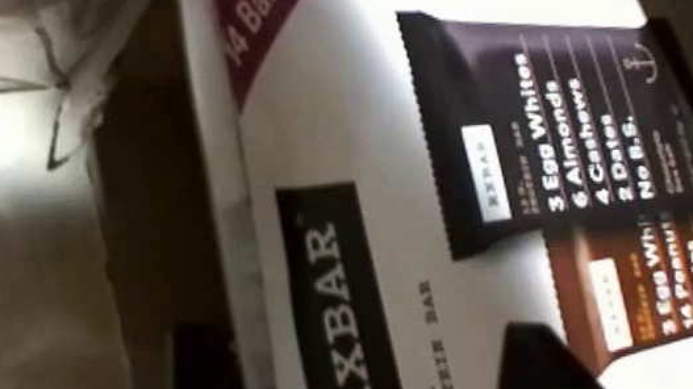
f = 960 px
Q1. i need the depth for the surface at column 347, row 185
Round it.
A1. around 21 cm

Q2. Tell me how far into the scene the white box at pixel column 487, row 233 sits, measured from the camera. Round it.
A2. around 23 cm

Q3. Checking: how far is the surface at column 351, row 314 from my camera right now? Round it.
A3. around 20 cm

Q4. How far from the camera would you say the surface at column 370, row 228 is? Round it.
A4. around 21 cm

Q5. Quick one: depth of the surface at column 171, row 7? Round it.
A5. around 21 cm

